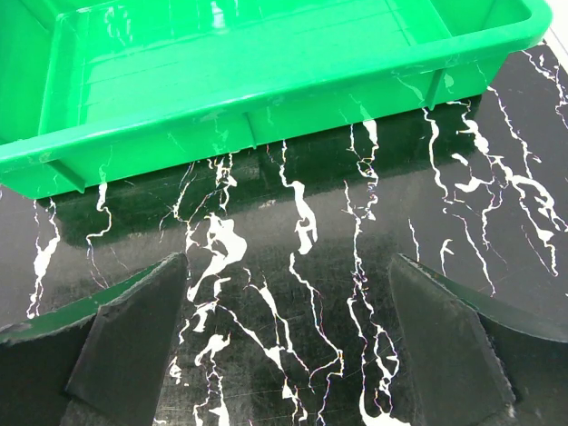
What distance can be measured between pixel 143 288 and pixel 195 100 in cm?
13.0

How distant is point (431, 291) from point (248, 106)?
14.6cm

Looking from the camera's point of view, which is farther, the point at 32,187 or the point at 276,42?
the point at 276,42

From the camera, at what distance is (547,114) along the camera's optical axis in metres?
0.241

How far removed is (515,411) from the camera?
67 mm

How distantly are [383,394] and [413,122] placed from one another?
179mm

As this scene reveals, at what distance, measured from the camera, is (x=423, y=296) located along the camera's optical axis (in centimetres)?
11.0

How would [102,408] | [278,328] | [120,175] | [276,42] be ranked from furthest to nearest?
[276,42] > [120,175] > [278,328] > [102,408]

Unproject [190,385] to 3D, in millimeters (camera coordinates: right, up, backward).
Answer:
(-51, -94, -192)

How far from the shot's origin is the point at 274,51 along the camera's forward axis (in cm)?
30.1

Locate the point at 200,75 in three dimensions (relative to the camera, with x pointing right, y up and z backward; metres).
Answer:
(-0.070, 0.114, -0.298)

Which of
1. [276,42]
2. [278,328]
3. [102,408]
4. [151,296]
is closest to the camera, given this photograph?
[102,408]

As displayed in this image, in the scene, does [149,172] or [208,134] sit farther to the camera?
[149,172]

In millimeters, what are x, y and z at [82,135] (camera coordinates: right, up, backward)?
(-115, 44, -203)

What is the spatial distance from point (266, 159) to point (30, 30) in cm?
25.0

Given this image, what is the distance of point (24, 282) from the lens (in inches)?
9.22

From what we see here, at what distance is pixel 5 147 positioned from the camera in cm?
20.6

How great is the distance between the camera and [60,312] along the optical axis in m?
0.089

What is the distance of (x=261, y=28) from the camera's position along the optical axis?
12.43 inches

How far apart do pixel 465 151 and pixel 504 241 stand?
66 millimetres

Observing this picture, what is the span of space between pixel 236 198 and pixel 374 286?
0.349 feet

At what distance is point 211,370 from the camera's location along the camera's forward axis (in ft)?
0.639
